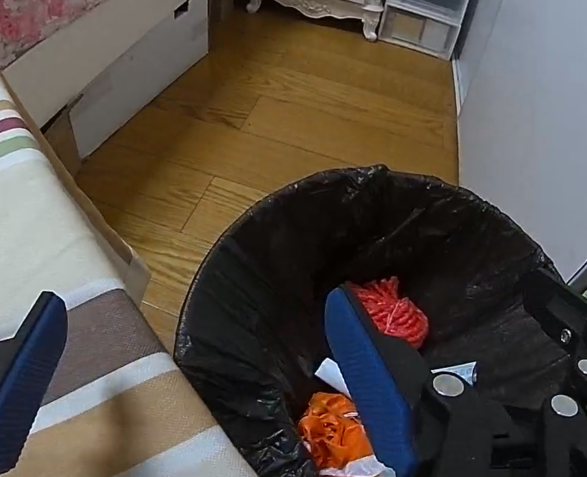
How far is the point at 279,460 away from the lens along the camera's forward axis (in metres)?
0.226

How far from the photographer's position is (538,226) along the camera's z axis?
62.0 centimetres

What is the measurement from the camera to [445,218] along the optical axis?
32.7 centimetres

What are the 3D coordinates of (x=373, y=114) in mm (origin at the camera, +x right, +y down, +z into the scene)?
(258, -371, 1312)

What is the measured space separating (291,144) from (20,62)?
0.729 meters

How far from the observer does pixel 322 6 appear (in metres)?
1.545

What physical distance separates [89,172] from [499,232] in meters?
0.971

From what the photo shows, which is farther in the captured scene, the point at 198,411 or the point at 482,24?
the point at 482,24

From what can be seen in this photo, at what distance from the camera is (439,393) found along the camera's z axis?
0.265 ft

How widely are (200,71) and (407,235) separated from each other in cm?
118.3

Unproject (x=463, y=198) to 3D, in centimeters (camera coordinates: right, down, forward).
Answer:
(13.0, -2.6, 31.6)

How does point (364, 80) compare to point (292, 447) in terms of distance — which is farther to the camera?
point (364, 80)

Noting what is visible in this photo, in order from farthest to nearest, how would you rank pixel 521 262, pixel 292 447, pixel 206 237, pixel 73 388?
pixel 206 237 → pixel 521 262 → pixel 292 447 → pixel 73 388

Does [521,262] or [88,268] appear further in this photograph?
[521,262]

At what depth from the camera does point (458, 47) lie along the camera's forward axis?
64.01 inches

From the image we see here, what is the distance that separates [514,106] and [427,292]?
2.259 ft

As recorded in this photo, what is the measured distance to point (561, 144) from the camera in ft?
1.942

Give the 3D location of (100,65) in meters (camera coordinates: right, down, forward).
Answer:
(-0.419, -0.383, 0.856)

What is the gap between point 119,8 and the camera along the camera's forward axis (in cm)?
83.0

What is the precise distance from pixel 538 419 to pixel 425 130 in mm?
1326

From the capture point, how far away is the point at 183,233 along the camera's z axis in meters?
0.946

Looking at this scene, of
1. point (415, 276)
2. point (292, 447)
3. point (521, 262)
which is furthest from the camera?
point (415, 276)

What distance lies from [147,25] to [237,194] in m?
0.495
